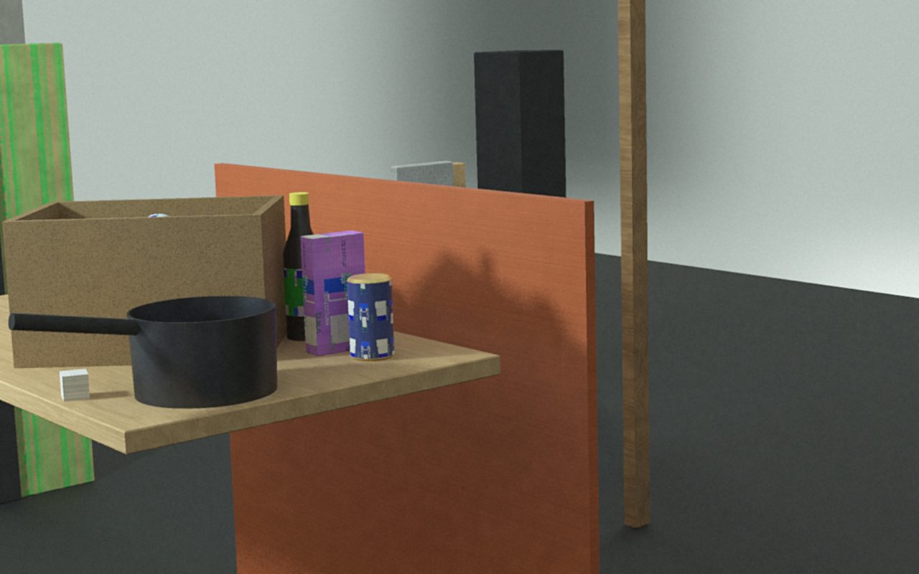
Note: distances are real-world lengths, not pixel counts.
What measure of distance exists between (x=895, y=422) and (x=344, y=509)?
7.380ft

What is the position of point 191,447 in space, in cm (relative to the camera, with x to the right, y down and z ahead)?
(-80.1, 47.9, 457.2)

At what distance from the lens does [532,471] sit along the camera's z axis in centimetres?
251.0

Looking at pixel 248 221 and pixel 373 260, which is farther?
pixel 373 260

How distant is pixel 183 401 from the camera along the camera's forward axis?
6.569 feet

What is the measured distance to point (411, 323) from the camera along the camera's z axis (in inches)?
107.15

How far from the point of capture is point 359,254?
2.318 meters

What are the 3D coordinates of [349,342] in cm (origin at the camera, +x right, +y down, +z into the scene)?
(-16.8, 8.5, 232.8)

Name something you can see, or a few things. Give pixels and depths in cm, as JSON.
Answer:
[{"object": "box", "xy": [329, 288], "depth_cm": 229.6}, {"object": "block", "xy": [75, 384], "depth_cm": 206.5}]

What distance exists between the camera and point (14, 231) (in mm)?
2244

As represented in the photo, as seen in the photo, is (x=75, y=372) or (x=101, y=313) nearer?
(x=75, y=372)

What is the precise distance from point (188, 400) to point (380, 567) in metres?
0.999

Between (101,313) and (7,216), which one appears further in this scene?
(7,216)

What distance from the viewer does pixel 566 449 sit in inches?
95.87

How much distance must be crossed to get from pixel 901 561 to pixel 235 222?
1929 millimetres

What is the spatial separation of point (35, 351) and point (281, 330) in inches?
14.84

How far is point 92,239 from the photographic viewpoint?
2.244 meters

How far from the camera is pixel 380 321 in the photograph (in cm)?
224.3
